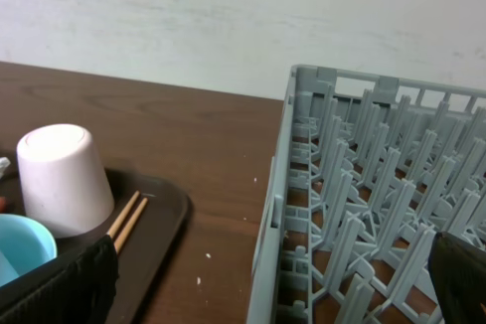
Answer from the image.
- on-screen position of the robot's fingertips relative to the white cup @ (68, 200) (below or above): below
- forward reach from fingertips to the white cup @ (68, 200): 16 centimetres
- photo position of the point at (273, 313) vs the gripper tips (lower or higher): lower
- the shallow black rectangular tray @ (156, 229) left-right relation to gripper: left
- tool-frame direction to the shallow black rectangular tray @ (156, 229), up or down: down
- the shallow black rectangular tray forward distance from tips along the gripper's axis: 18 centimetres
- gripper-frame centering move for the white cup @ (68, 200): left: 17 centimetres; down: 9 centimetres
